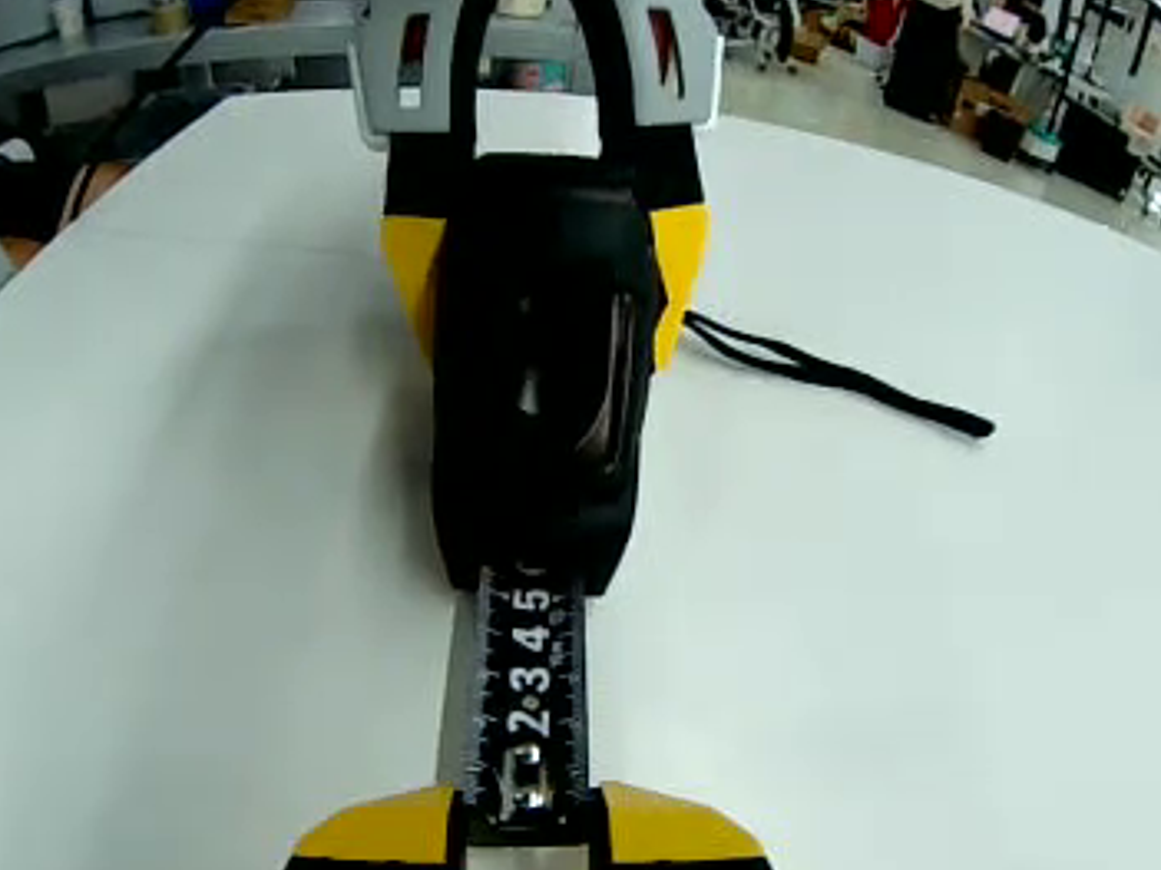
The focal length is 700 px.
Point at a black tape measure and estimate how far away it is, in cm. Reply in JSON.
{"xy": [530, 765], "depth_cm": 12.1}
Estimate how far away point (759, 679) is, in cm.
15.8
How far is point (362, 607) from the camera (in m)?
0.164
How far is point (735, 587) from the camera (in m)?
0.177
